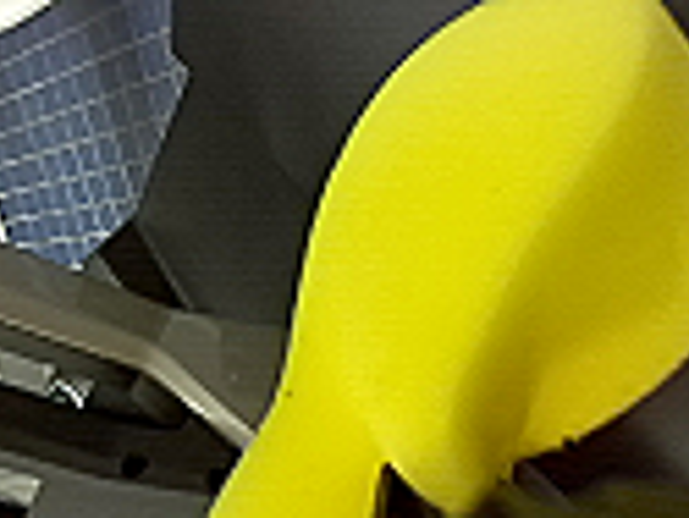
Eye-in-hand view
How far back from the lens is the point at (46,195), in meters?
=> That's 0.895m.
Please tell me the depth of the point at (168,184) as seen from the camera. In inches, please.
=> The camera is 16.3in from the point at (168,184).
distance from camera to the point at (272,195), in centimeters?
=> About 33.0cm from the camera.
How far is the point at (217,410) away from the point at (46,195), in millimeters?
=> Around 890mm.
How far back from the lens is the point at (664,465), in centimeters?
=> 18.9cm or so.
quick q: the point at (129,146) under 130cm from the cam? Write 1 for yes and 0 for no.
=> 1
